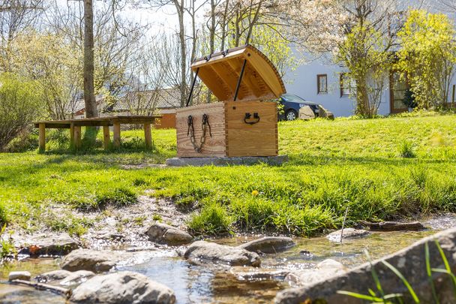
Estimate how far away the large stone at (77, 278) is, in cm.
423.0
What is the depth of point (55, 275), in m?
4.28
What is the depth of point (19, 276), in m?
4.20
